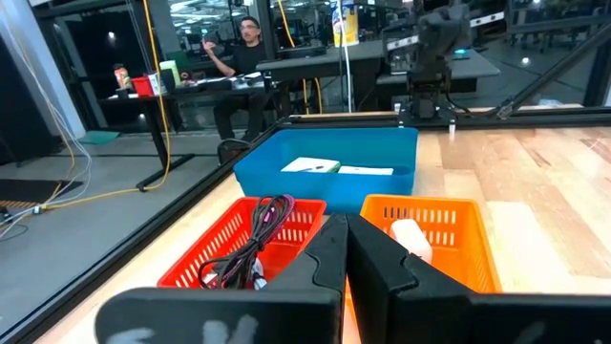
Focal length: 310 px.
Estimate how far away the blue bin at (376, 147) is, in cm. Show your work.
True size: about 29.3 cm
Edges: (234, 171), (414, 171)
Size in pixels = 414 - 234 = 180 px
Depth = focal length * true size / size in pixels = 310 * 29.3 / 180 = 50.5 cm
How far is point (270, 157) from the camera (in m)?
0.550
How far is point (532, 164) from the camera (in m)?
0.489
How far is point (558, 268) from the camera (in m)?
0.294
